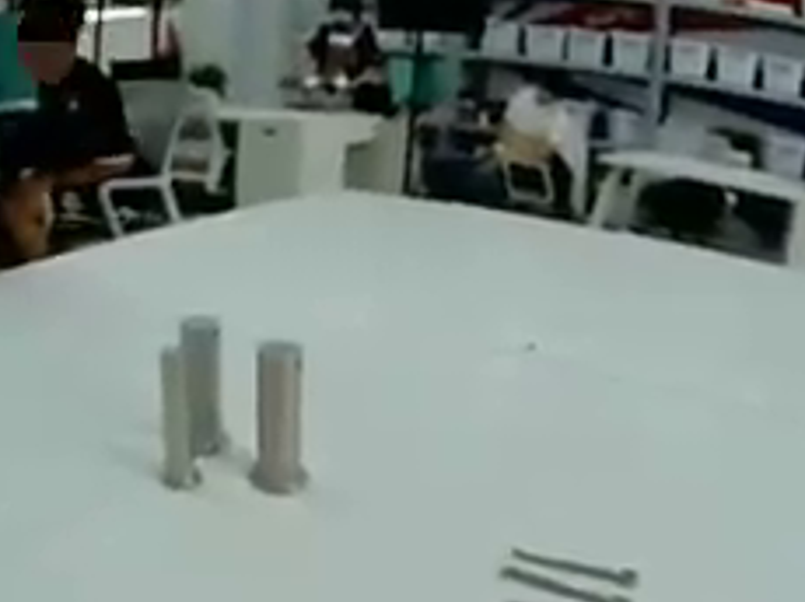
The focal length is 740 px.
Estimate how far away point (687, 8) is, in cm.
437.2
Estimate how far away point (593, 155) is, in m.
4.697
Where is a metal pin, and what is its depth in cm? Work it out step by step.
Pixel: (281, 474)
Endpoints: (280, 341), (280, 491)
Apparent size = 491 - 341 = 150 px
Real size ~ 6.7 cm
Distance = focal length * real size / apparent size = 740 * 6.7 / 150 = 33.1 cm
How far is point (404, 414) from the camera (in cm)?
40.8
